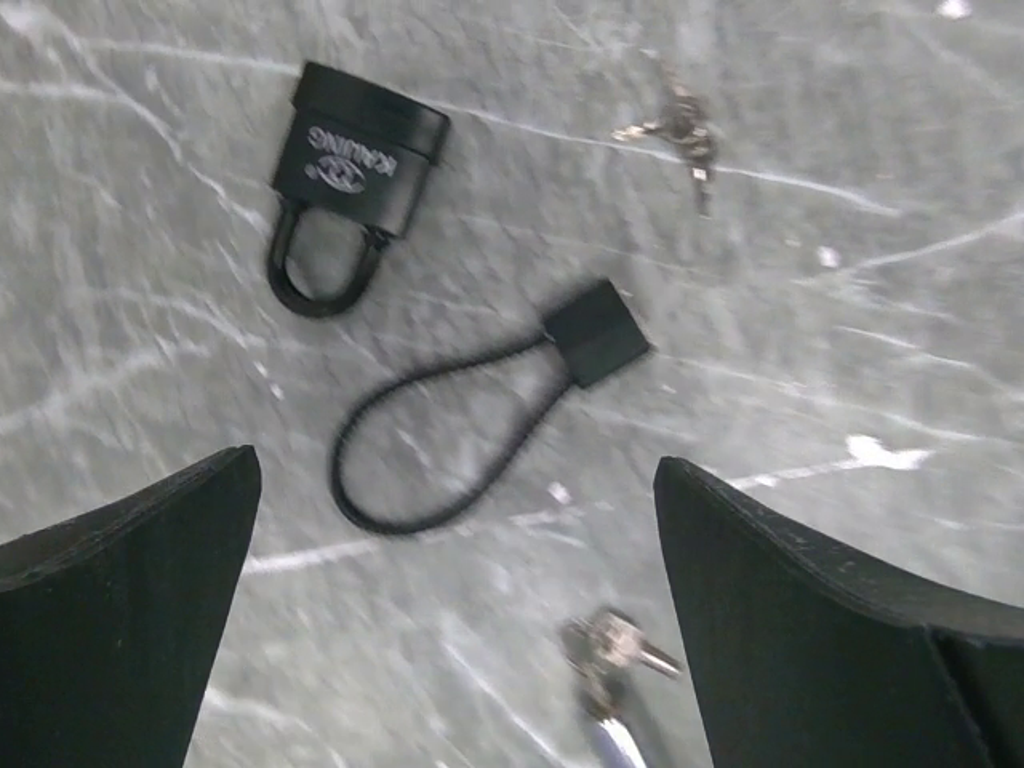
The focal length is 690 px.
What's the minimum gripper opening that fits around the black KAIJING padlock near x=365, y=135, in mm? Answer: 51 millimeters
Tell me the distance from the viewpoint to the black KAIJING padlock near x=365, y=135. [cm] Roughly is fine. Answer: 25 centimeters
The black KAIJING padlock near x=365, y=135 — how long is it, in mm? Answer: 88 millimeters
